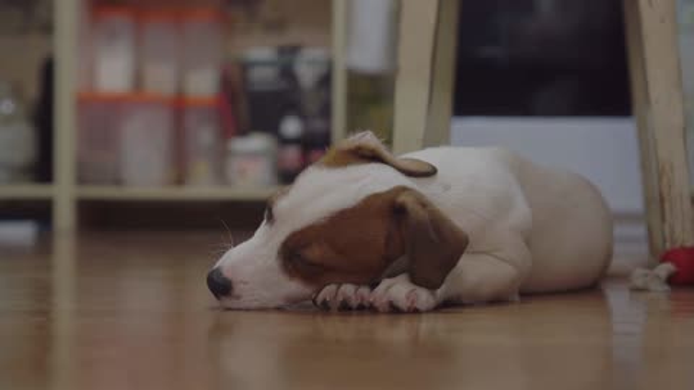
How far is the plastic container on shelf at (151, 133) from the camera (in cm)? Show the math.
Opposite edges: (147, 94), (147, 186)
True size: about 26.4 cm
Apparent size = 186 - 94 = 92 px
Focal length: about 1160 px
Distance = focal length * true size / apparent size = 1160 * 26.4 / 92 = 332.9 cm
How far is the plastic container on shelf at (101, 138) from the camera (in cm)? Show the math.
Opposite edges: (98, 93), (98, 184)
True size: about 26.3 cm
Apparent size = 184 - 93 = 91 px
Distance = focal length * true size / apparent size = 1160 * 26.3 / 91 = 335.3 cm
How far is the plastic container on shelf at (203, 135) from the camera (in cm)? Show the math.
Opposite edges: (202, 96), (204, 185)
True size: about 25.8 cm
Apparent size = sqrt((204 - 202)^2 + (185 - 96)^2) = 89 px
Distance = focal length * true size / apparent size = 1160 * 25.8 / 89 = 336.3 cm
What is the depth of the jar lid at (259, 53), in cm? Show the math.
Opposite edges: (241, 55), (278, 54)
True size: about 10.8 cm
Apparent size = sqrt((278 - 241)^2 + (55 - 54)^2) = 37 px
Distance = focal length * true size / apparent size = 1160 * 10.8 / 37 = 338.6 cm
